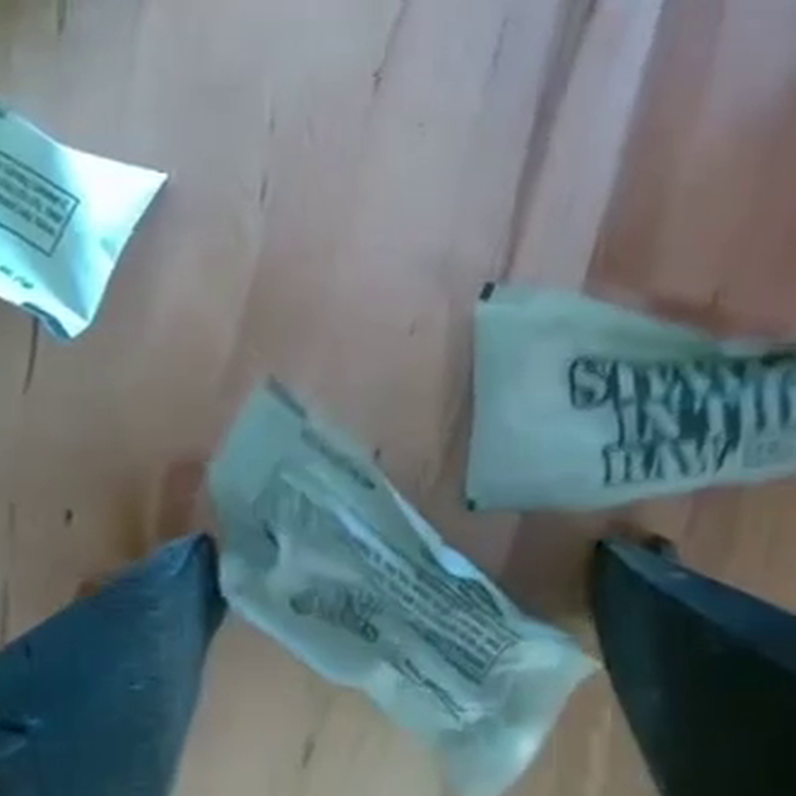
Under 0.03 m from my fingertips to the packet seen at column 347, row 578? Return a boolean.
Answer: true
